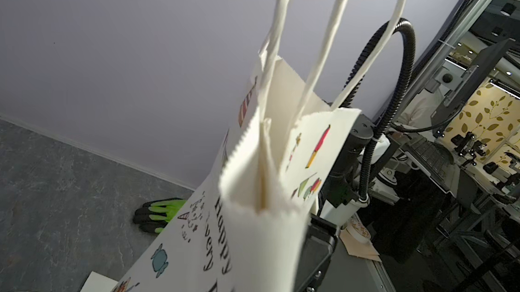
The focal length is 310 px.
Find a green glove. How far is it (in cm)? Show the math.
Location: (159, 213)
Opposite edges: (140, 230), (168, 198)
Span in pixels = √((168 − 140)² + (230 − 198)²) = 43 px
Real span ≈ 9.2 cm
Distance = focal length × real span ÷ span in pixels = 310 × 9.2 ÷ 43 = 66.3 cm
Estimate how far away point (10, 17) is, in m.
0.664
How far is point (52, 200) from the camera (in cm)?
62.3
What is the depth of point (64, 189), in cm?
65.6
